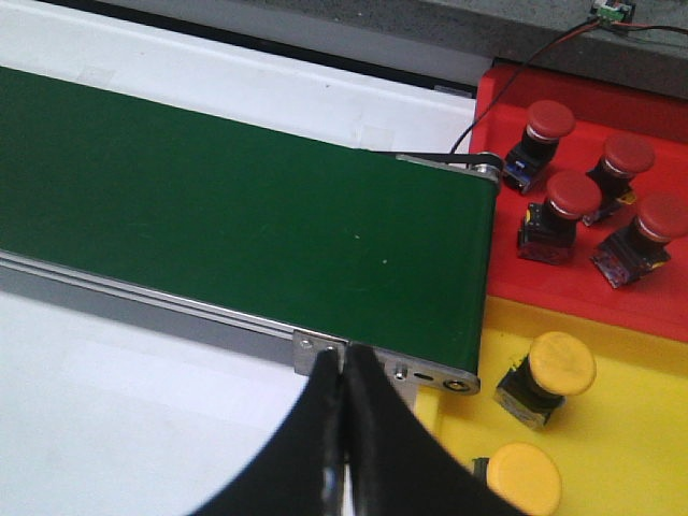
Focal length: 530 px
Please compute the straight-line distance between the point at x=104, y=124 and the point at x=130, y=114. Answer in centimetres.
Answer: My estimate is 1.9 centimetres.
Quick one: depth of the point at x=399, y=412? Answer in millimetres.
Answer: About 85 millimetres.
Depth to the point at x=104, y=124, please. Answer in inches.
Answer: Roughly 15.3 inches.
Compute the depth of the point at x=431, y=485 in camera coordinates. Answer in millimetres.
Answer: 65 millimetres or so.
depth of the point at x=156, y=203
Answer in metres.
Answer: The depth is 0.354 metres.
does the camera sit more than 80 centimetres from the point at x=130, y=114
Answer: Nope.
